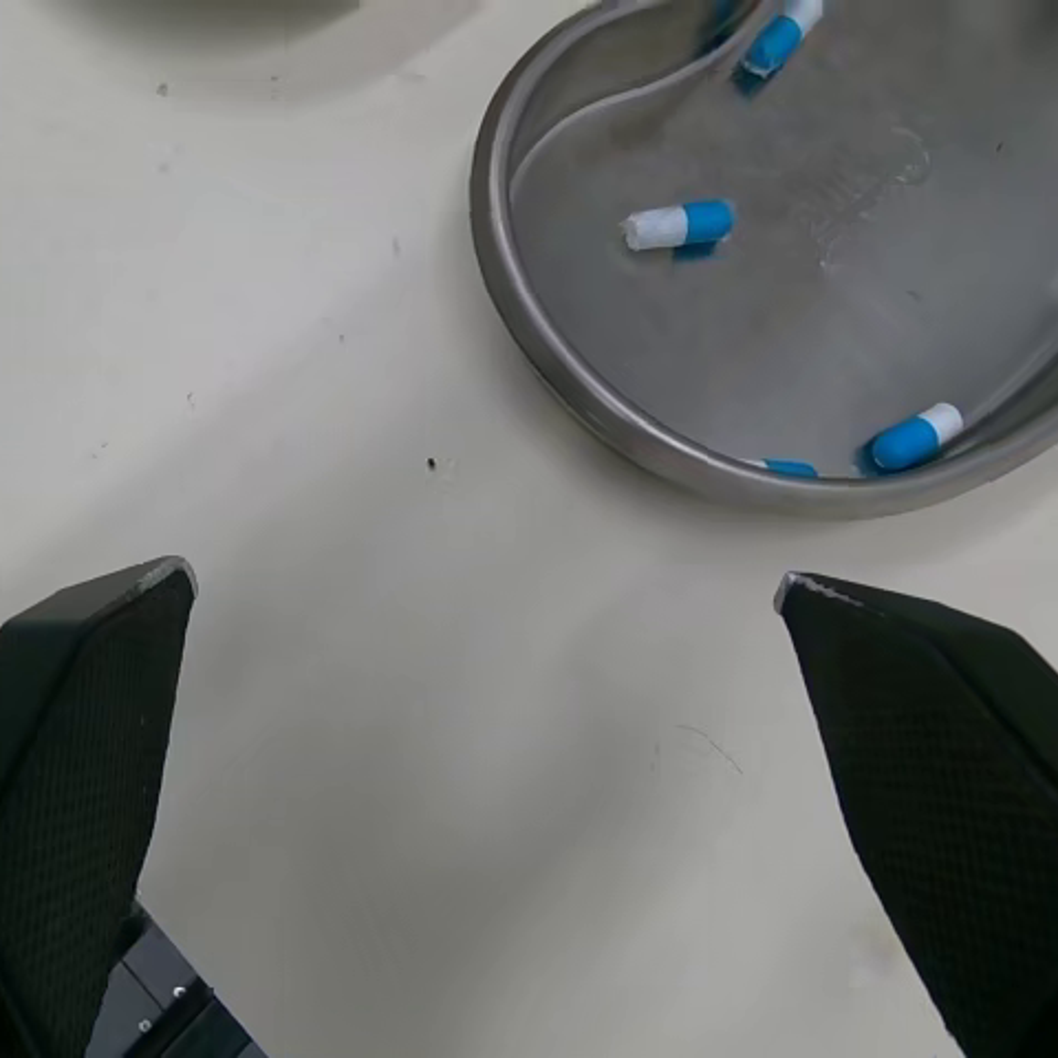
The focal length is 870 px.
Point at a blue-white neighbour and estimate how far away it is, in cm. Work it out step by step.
Pixel: (697, 221)
Edge pixels: (625, 232), (732, 219)
Span in the image = √((732 − 625)² + (232 − 219)²) = 108 px
Real span ≈ 2.2 cm
Depth = focal length × real span ÷ span in the image = 870 × 2.2 ÷ 108 = 17.7 cm
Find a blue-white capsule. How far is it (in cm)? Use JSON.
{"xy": [913, 441], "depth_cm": 15.7}
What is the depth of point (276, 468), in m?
0.164
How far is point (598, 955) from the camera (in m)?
0.145
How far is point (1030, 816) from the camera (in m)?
0.061
